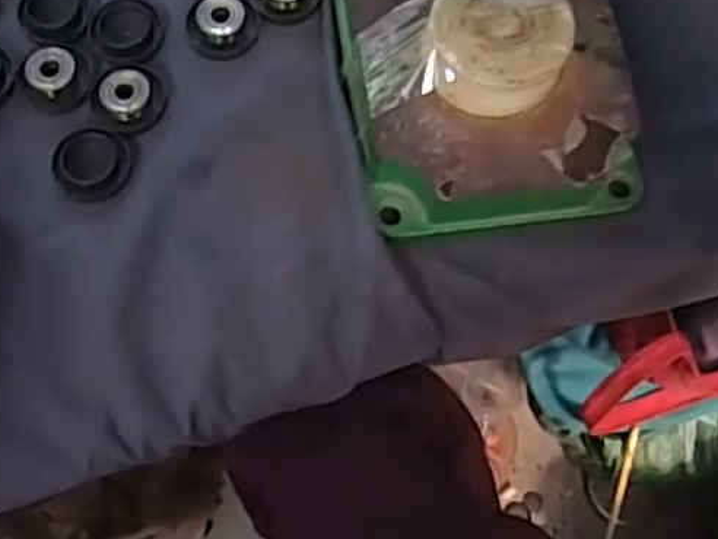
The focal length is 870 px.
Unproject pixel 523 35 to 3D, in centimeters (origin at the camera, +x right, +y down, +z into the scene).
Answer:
(6.4, -9.1, 34.5)

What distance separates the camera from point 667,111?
395mm

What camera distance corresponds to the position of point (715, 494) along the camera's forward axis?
0.789 metres

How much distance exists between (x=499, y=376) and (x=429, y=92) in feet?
1.681

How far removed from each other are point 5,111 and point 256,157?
11.4cm

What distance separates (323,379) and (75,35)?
194mm

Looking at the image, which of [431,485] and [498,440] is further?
[498,440]

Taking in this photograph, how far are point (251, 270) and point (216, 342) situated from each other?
34 millimetres

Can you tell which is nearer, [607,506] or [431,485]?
[431,485]

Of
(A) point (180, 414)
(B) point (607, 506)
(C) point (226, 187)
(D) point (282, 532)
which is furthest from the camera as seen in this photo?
(B) point (607, 506)

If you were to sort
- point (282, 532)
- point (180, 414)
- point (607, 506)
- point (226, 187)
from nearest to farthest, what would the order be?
point (180, 414) → point (226, 187) → point (282, 532) → point (607, 506)

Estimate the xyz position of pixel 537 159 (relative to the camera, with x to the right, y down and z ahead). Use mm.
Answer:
(71, -44, 352)

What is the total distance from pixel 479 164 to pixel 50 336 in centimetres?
18.7

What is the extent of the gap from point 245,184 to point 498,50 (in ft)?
0.392

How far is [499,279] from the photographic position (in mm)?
365

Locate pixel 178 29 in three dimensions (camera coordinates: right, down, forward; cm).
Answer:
(-8.3, -11.0, 39.8)

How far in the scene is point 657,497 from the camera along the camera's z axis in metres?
0.793

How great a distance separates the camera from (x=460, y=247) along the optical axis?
0.370m

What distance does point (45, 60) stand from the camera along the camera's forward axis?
37.7 cm

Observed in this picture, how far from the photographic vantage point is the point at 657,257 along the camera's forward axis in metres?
0.381

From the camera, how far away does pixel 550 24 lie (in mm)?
346

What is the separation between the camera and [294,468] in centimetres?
40.4

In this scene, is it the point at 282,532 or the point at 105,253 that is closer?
the point at 105,253
